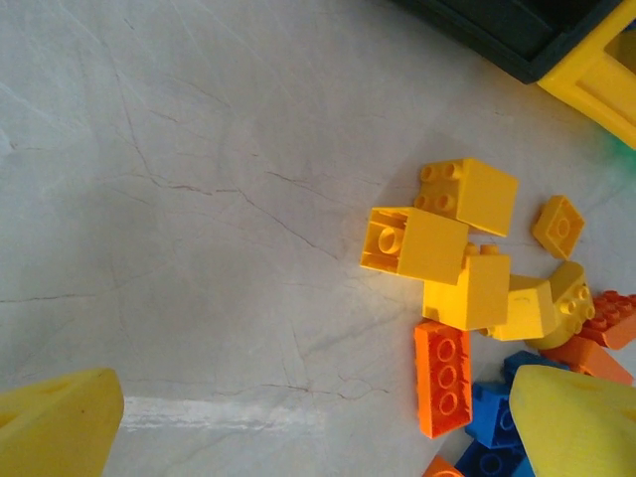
The range offset of the orange brick near 442,378 beyond the spot at pixel 485,30 is 1.5 inches.
The spot at pixel 116,284 appears at a camera distance of 6.0 inches.
Relative to the camera, the spot at pixel 400,225 sits at a depth of 7.7 inches.
Along the camera's viewing axis, the spot at pixel 244,100 is 6.7 inches out.
The vector from the spot at pixel 400,225 to the orange brick near 442,378 has a length of 3.8 inches.
The distance from the camera to the spot at pixel 65,68 is 5.5 inches.
